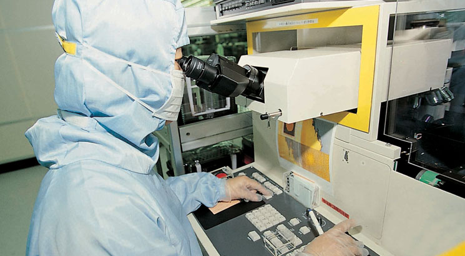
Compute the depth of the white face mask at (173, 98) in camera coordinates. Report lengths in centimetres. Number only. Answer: 87.4
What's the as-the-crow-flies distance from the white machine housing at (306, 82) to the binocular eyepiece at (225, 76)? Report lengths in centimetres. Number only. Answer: 22.1
